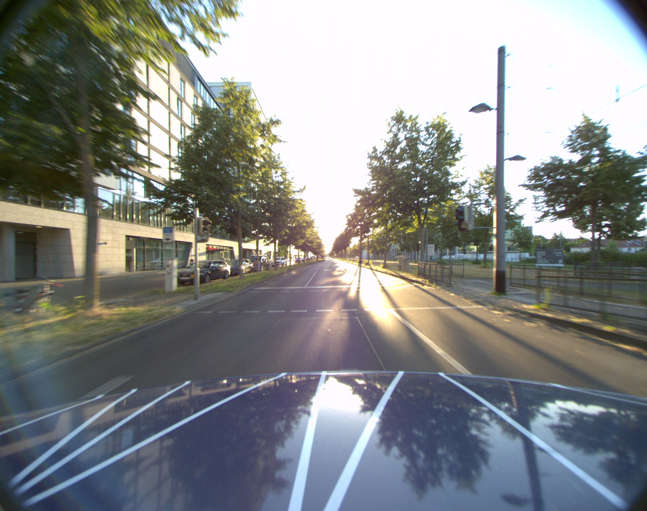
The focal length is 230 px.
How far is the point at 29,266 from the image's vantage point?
16852 millimetres

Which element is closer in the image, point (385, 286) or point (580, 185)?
point (385, 286)

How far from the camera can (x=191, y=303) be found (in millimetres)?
8790

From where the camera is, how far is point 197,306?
26.7 ft

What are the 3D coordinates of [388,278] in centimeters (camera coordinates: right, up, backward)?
(450, -144, -1608)

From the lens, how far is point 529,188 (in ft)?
54.7

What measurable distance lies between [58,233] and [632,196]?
125 feet

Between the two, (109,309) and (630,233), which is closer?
(109,309)

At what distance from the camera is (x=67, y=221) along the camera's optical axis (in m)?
16.3

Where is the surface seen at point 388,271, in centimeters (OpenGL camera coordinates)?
(563, -116, -2008)

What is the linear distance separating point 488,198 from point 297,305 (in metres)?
26.1

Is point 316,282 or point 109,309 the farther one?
point 316,282

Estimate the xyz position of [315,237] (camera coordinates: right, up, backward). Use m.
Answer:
(-2.09, 4.86, -52.85)

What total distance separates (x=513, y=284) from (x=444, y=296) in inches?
218

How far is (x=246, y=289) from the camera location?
1195 centimetres

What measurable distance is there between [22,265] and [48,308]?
18.5 metres

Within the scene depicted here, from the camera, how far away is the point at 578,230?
24.0 meters

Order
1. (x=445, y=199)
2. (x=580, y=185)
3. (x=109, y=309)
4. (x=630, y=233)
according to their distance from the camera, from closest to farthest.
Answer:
(x=109, y=309)
(x=445, y=199)
(x=580, y=185)
(x=630, y=233)

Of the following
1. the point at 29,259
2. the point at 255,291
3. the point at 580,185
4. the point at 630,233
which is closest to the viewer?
the point at 255,291

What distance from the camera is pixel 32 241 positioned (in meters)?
16.7

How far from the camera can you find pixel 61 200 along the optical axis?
7.32 m

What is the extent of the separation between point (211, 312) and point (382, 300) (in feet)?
19.5

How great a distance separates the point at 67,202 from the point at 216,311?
543 centimetres
